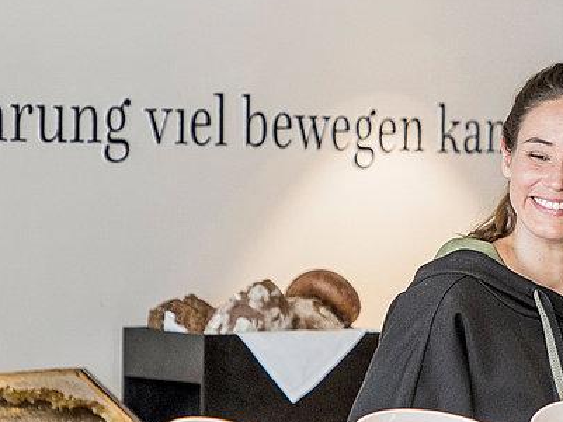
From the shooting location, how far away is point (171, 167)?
415 cm

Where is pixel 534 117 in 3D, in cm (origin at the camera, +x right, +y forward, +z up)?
(32, 225, 12)

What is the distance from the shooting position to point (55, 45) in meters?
3.98

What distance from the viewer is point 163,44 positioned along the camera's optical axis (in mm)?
4105

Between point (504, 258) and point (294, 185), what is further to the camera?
point (294, 185)

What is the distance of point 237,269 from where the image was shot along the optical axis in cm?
424

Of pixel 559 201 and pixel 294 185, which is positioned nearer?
pixel 559 201

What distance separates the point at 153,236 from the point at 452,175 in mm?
856

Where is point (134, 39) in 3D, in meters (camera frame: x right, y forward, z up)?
(-0.33, 4.07, 0.39)

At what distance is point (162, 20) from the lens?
4.10 m

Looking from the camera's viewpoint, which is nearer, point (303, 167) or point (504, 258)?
point (504, 258)

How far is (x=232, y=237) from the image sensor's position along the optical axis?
423cm

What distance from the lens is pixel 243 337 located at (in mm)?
3858

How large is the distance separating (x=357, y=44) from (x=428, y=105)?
0.27 meters

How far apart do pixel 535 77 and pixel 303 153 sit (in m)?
2.03

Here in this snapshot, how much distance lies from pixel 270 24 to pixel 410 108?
0.46 meters

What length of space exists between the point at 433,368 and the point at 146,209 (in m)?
2.01

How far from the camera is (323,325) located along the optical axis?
158 inches

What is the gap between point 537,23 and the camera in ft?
15.1

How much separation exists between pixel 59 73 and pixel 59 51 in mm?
49

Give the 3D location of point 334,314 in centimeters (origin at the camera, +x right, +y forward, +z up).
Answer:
(12, 410, -24)
